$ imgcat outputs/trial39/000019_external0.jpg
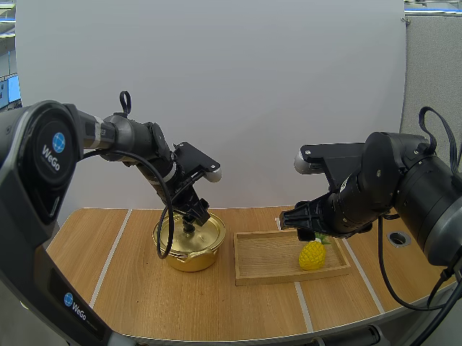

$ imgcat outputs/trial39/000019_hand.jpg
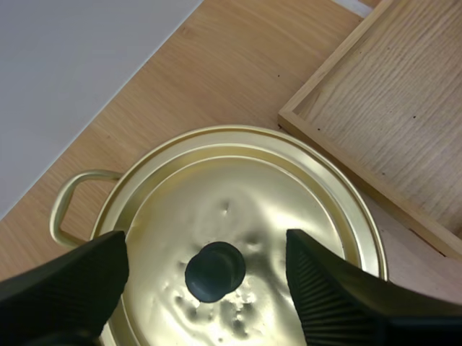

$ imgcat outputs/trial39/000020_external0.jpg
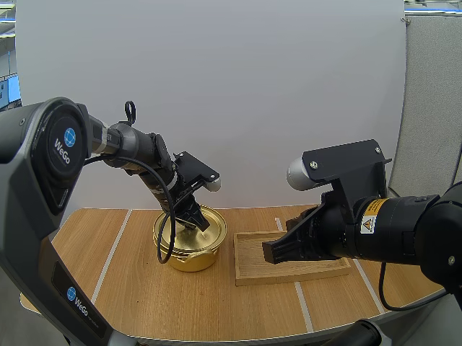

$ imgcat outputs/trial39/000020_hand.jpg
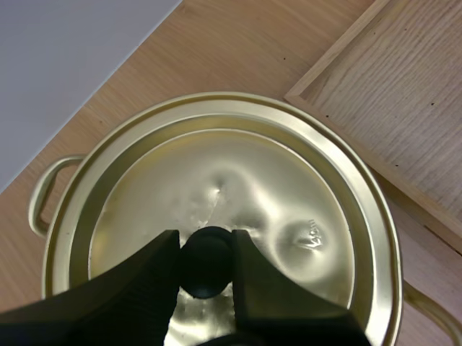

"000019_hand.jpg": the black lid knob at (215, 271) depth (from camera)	131 millimeters
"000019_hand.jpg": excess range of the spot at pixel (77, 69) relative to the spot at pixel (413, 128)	83 millimeters
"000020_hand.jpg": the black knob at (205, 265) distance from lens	116 millimeters
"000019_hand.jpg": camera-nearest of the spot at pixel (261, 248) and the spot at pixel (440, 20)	the spot at pixel (261, 248)
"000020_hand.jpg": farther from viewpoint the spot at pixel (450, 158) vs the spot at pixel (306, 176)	the spot at pixel (450, 158)
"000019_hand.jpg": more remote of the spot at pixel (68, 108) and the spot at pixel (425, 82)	the spot at pixel (68, 108)
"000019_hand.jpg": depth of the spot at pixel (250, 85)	258 millimeters
